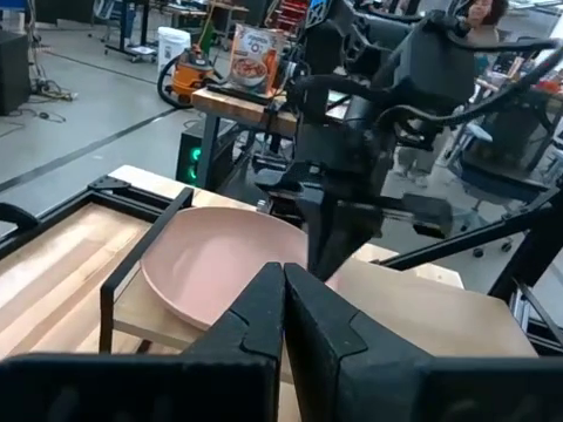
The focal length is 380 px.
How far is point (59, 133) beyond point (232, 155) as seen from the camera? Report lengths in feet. 1.9 ft
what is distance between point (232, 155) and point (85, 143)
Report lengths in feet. 4.5 ft
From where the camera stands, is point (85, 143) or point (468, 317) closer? Point (468, 317)
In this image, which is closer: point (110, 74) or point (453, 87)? Point (453, 87)
